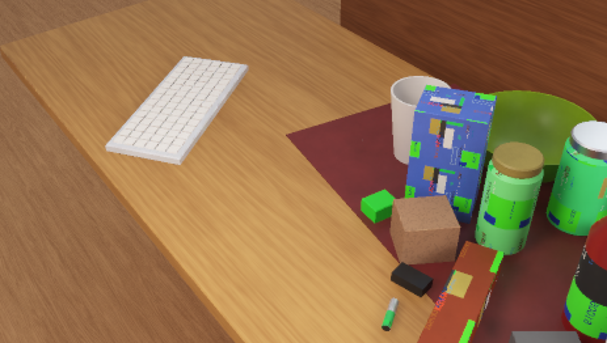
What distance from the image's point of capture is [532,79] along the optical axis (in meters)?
1.52

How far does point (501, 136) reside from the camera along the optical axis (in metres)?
1.11

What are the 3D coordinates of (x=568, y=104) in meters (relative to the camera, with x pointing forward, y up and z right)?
(1.082, 0.099, 0.385)

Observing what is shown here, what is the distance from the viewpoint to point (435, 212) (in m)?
0.90

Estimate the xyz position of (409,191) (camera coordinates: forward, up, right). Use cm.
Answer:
(97.4, -2.8, 14.1)

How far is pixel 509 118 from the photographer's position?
3.663ft

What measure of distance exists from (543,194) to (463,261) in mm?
227

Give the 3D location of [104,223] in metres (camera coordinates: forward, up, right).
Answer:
(1.991, -0.149, -0.573)

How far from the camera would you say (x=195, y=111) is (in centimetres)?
117.0

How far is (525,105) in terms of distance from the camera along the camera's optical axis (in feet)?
3.65

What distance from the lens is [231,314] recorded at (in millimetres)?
844

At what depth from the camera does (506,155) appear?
861 millimetres

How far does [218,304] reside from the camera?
0.86m

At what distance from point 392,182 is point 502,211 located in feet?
0.66
